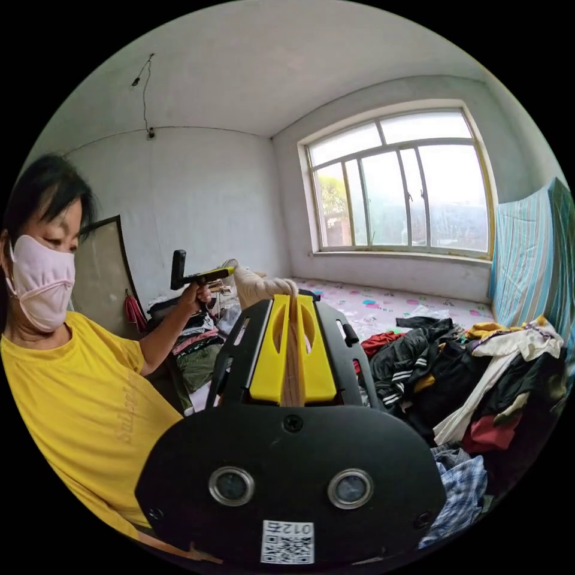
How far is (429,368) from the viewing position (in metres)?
0.538

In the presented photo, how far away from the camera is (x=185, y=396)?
2.318 feet

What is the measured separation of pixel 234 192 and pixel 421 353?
2.578 meters

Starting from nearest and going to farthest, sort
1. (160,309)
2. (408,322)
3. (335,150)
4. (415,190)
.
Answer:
(160,309) → (408,322) → (415,190) → (335,150)

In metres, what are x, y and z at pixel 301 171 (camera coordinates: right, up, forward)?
(0.192, 1.805, 2.118)

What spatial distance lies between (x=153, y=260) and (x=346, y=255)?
2.357 metres

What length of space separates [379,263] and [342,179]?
1251mm

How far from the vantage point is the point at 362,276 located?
202.7cm

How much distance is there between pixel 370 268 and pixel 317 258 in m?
0.829

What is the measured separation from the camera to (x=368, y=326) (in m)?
1.185

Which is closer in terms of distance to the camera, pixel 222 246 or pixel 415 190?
pixel 415 190

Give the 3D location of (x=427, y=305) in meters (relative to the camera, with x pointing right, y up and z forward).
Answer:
(1.339, -0.117, 1.290)

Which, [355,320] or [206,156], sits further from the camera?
[206,156]

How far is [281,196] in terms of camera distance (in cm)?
254.3

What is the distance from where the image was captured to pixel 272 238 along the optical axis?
2.588 metres

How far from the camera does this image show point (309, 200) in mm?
2290

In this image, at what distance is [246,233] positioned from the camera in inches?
89.51

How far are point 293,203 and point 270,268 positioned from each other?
3.612ft

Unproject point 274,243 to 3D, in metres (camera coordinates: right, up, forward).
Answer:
(-0.225, 0.795, 2.635)

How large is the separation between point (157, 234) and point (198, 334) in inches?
52.92

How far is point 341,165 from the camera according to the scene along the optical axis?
73.53 inches

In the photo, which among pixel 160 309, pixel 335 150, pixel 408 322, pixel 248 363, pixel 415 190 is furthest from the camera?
pixel 335 150

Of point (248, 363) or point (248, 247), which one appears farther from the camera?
point (248, 247)
